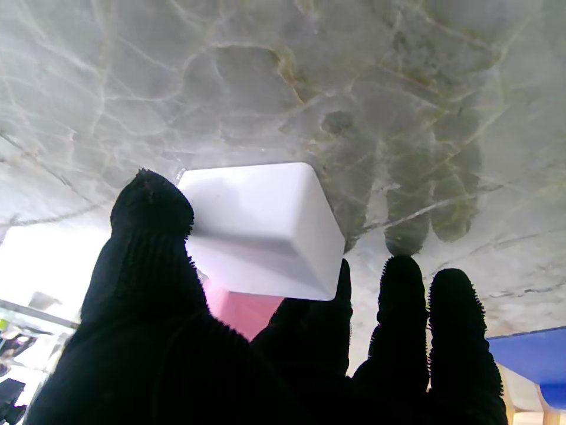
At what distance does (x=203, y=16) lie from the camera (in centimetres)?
8.0

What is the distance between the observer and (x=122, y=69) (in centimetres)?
10.1

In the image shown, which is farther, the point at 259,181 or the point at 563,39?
the point at 259,181

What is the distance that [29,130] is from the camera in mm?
146

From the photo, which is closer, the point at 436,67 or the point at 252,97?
the point at 436,67

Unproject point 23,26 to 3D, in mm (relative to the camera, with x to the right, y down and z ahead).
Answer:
(-75, -54, 99)

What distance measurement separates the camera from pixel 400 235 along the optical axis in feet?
0.44

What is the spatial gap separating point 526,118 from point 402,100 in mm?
31

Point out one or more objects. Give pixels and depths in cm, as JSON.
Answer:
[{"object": "pink container", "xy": [239, 310], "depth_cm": 20.1}, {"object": "scraper", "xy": [262, 228], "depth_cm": 9.9}]

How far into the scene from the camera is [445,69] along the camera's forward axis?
73mm

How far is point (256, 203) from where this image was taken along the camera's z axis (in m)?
0.10

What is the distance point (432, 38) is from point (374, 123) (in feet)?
0.09

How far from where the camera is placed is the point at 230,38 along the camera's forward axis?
8.3 cm

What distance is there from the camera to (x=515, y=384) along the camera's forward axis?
30.4 cm

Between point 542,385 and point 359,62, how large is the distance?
11.64 inches

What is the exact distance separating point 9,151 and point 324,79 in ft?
0.55

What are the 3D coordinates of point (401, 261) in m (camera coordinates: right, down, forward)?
(0.055, 0.022, 0.143)

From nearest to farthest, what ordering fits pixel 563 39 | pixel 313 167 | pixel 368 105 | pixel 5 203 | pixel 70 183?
pixel 563 39, pixel 368 105, pixel 313 167, pixel 70 183, pixel 5 203
